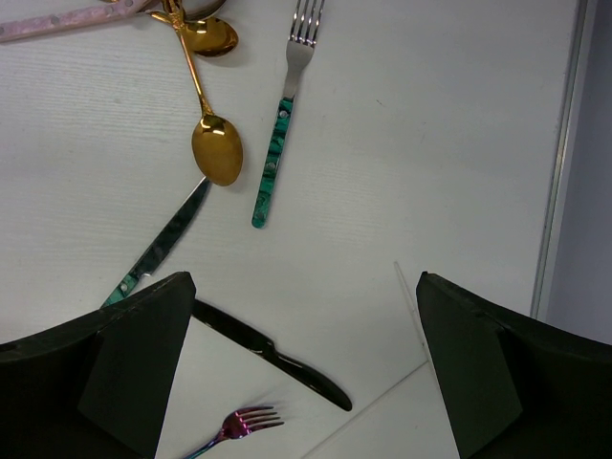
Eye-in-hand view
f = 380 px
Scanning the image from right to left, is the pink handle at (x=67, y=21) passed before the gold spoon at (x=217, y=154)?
no
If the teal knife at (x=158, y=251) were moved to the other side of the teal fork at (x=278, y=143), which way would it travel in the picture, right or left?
right
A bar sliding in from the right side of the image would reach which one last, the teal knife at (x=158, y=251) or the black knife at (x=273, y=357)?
the teal knife
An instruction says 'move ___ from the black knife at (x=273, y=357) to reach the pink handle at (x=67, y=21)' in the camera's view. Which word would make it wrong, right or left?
right
